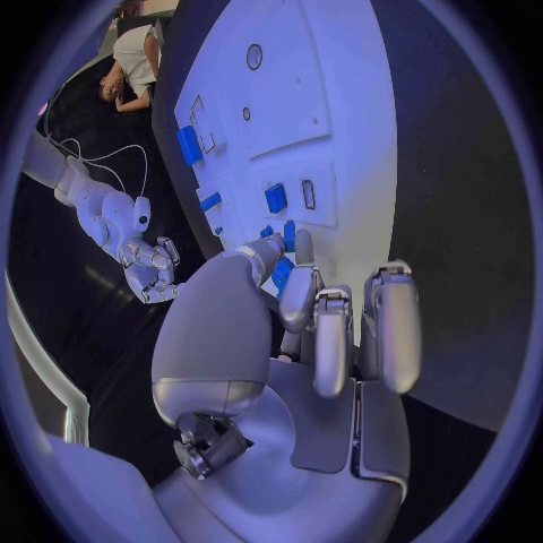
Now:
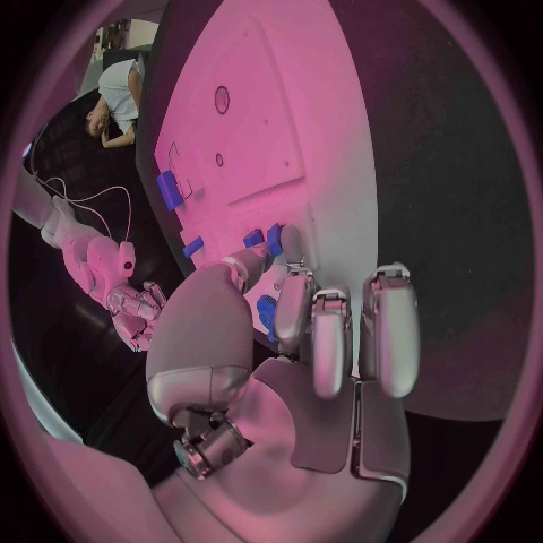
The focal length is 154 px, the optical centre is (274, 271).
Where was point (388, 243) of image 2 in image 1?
[406, 211]
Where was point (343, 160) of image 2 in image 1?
[369, 125]
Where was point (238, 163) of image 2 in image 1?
[265, 117]
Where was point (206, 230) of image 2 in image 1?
[225, 185]
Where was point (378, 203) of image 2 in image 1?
[399, 170]
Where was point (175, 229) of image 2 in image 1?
[192, 186]
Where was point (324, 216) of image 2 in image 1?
[346, 176]
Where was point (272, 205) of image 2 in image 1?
[296, 160]
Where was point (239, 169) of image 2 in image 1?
[266, 123]
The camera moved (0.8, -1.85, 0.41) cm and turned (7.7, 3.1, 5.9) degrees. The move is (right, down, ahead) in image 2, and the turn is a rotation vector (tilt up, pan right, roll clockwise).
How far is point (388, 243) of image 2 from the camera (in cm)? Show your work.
In image 1: (406, 211)
Lens distortion: too large to triangulate
Estimated depth ≈ 9.9 cm
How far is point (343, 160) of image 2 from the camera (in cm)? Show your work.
In image 1: (369, 125)
Lens distortion: too large to triangulate
Estimated depth ≈ 9.1 cm
